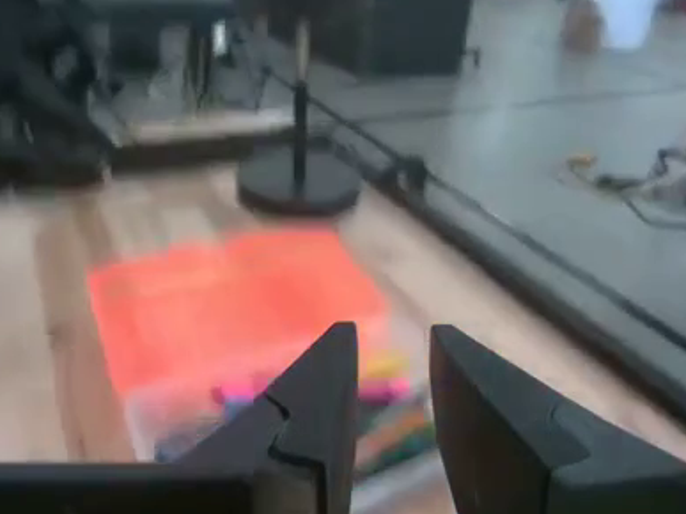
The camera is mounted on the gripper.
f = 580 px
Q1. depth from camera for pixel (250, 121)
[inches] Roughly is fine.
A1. ~34 in

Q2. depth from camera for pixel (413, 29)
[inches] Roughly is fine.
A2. ~158 in

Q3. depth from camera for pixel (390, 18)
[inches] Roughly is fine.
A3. ~153 in

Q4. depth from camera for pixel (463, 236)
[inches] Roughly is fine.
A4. ~25 in

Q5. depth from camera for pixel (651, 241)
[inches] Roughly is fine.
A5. ~101 in

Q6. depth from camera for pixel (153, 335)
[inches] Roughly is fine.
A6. ~18 in

